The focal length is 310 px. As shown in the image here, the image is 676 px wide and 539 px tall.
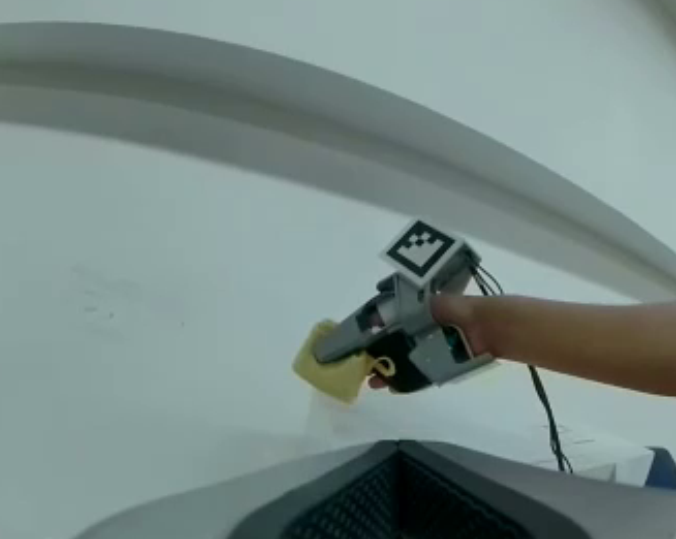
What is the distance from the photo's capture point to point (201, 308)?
594mm

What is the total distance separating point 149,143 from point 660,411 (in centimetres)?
187.5

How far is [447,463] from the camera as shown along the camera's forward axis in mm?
82

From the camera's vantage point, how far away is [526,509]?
0.051m

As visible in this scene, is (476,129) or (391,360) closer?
(391,360)

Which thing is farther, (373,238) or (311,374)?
(373,238)

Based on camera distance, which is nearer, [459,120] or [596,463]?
[596,463]

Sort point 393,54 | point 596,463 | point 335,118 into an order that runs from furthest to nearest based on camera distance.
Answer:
point 335,118, point 393,54, point 596,463

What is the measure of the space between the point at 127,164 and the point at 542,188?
3.034 feet

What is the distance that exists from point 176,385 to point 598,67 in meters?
1.327

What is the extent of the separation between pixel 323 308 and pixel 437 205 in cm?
34.3

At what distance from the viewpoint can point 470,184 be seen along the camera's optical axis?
696 millimetres

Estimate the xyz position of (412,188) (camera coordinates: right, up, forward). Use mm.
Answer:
(162, 182, 673)

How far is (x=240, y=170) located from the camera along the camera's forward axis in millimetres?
623

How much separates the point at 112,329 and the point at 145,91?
501 millimetres

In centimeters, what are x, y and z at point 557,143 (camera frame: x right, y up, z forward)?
(47.2, 29.1, 56.6)

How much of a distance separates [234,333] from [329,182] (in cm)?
35.9

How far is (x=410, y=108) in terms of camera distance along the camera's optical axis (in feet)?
1.771

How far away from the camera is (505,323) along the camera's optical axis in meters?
0.258

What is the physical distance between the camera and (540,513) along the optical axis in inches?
1.91

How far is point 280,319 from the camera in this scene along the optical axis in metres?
0.613

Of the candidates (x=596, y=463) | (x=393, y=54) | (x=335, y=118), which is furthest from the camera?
(x=335, y=118)

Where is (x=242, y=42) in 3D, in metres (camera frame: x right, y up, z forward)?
(-0.173, 0.390, 0.479)
